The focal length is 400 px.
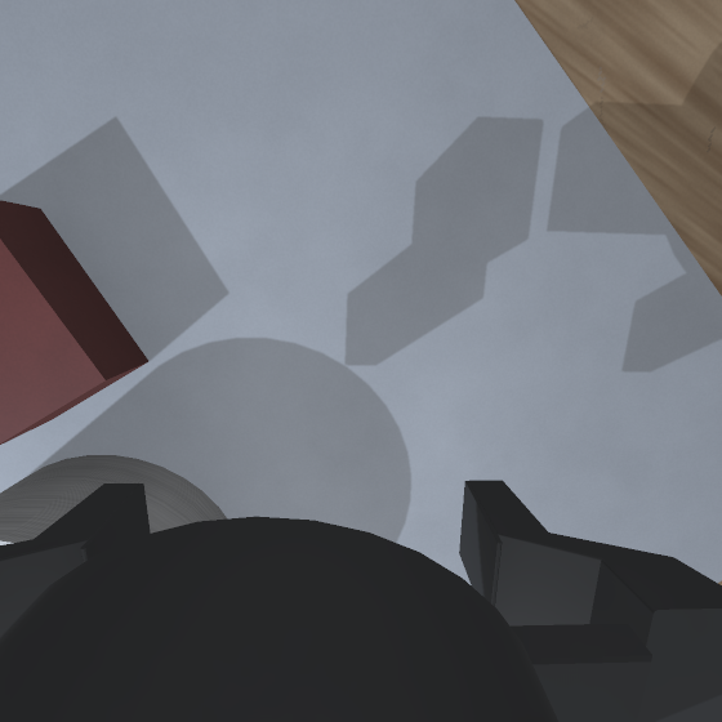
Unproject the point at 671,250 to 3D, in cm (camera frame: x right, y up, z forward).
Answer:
(10.3, 3.7, 13.4)

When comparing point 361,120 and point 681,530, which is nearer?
point 361,120

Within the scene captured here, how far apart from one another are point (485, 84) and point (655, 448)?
0.139 m

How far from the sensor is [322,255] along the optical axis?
0.133 m

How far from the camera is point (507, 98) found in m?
0.123

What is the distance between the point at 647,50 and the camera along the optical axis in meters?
0.121

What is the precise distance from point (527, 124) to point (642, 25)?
0.042 metres

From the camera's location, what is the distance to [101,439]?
0.145 meters

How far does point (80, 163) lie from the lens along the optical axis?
0.412ft

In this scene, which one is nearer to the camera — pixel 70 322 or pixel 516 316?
pixel 70 322

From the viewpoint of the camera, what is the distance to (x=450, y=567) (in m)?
0.159

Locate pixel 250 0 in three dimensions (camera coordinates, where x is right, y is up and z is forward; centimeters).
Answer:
(-3.2, 10.5, 11.7)

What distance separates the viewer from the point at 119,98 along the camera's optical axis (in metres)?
0.122

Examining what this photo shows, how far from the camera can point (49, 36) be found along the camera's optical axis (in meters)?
0.118

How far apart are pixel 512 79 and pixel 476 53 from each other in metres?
0.013

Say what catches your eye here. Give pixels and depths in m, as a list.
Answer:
- block (52, 326): 0.112 m

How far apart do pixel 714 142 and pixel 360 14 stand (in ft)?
0.383
